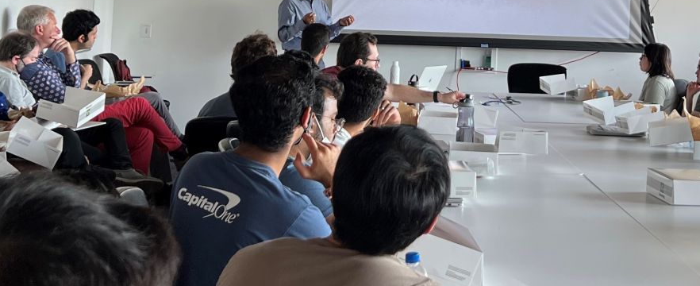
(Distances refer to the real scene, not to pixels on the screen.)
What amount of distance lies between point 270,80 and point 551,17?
720cm

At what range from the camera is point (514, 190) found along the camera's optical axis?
11.8 feet

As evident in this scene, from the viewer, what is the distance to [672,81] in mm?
7181

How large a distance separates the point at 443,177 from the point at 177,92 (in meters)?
8.16

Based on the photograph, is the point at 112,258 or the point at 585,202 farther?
the point at 585,202

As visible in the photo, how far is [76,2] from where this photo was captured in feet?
27.8

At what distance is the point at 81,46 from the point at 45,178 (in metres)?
6.82

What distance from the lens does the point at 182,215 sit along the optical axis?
7.49 feet

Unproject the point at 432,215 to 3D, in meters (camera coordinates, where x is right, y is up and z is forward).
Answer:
(0.14, -0.12, 1.68)

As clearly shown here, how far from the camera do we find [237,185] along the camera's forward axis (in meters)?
2.30

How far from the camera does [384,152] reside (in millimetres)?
1674

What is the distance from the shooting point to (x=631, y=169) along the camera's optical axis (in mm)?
4137

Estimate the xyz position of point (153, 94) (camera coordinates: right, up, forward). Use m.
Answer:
(-1.37, 0.34, 7.41)

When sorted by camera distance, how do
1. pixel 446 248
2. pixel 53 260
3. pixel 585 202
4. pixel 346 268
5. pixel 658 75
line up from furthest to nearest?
pixel 658 75 > pixel 585 202 > pixel 446 248 > pixel 346 268 > pixel 53 260

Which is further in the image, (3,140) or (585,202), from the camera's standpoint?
(3,140)

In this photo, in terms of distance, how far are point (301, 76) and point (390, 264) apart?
1.12 metres

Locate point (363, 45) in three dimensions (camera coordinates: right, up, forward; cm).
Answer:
(8, 54, 575)

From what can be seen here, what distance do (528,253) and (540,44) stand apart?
273 inches

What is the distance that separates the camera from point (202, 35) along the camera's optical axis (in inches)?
378

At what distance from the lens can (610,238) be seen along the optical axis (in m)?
2.81

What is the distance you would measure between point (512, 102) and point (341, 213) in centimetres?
578

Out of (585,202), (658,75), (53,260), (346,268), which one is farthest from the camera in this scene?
(658,75)

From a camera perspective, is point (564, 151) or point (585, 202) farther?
point (564, 151)
